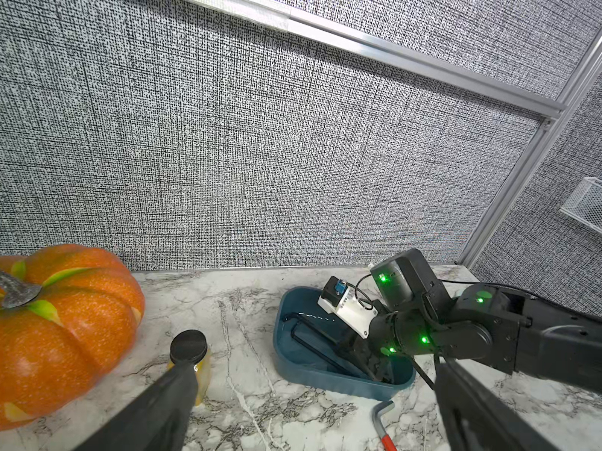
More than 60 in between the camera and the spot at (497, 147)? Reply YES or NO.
NO
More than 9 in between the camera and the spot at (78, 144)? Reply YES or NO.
YES
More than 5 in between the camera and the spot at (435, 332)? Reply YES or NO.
YES
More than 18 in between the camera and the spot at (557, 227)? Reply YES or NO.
YES
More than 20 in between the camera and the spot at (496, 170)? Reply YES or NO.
YES
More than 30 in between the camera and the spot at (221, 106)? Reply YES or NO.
NO
